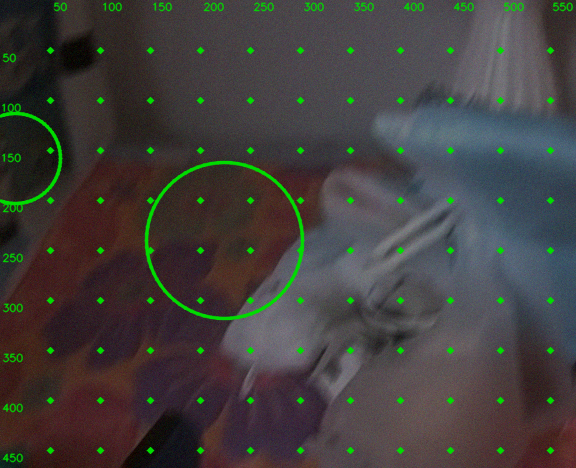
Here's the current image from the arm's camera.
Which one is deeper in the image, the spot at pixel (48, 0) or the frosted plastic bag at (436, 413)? the spot at pixel (48, 0)
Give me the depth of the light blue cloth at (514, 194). ~104 millimetres
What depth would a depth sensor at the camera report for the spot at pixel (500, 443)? ~118 millimetres
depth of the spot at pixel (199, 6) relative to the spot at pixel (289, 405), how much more ~224 millimetres
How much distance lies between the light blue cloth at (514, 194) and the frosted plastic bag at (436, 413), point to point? ~58 millimetres
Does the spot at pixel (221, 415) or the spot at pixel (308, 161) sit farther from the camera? the spot at pixel (308, 161)
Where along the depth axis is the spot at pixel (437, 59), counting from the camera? ~395 millimetres
